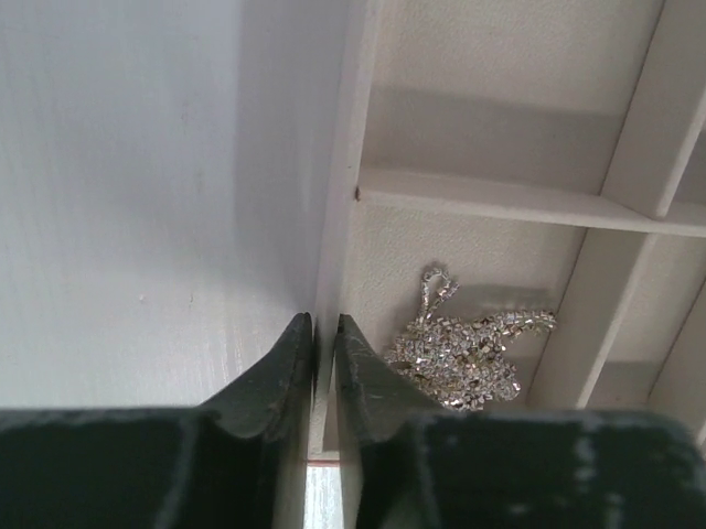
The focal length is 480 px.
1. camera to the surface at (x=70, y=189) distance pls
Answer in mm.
126 millimetres
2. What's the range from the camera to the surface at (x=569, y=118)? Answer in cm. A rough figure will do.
14 centimetres
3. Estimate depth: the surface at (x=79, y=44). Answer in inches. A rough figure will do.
4 inches
